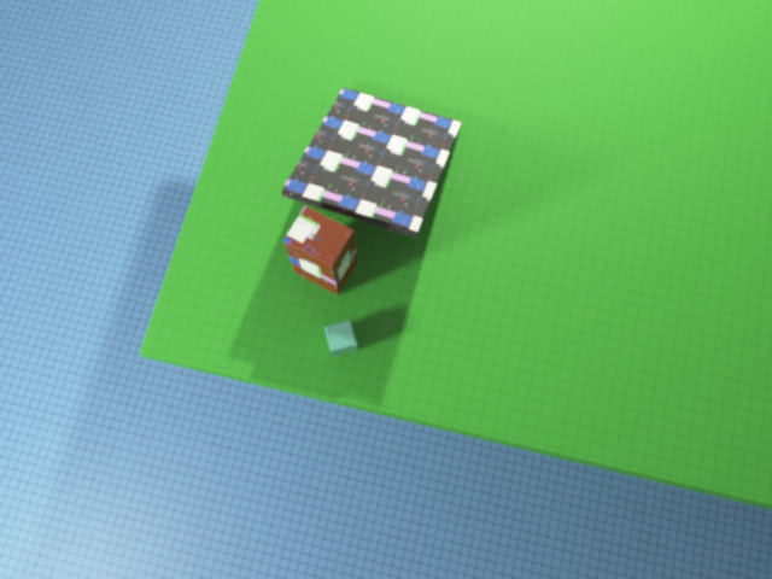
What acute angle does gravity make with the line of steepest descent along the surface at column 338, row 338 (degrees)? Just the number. 90
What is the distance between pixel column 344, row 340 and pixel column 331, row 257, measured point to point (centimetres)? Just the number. 11.5
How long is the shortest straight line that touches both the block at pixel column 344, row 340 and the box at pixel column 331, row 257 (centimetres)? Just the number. 4.3
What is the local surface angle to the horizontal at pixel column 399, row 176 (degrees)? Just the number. 24
